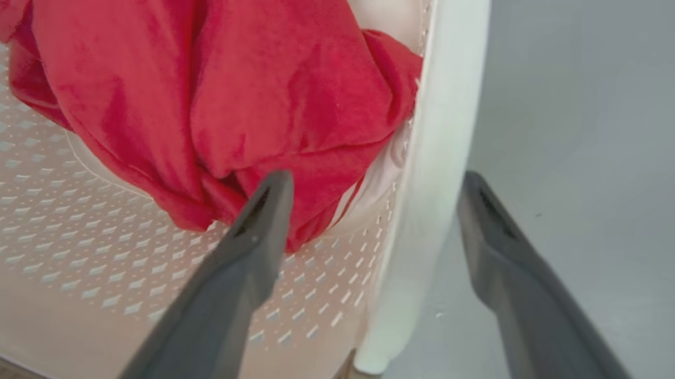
**Depth to the red cloth seen at [192, 55], please. (in m) Number only.**
0.208

**Who is nearer to the camera, point [193, 157] or point [266, 68]?**
point [266, 68]

**Is the gap between the camera and point [225, 99] smaller than 0.09 m? Reply YES or NO.**
NO

**How far is point [310, 164] from me, looking through this camera? (in m) Number only.**
0.223

**I'd like the distance from the camera to point [118, 47]. (in m) Number only.**
0.211

**how far the red cloth seen at [192, 55] from point [225, 99]
(in m) Number only.**
0.030

**I'd like the distance from the camera to point [127, 164]. (in m) Number only.**
0.225

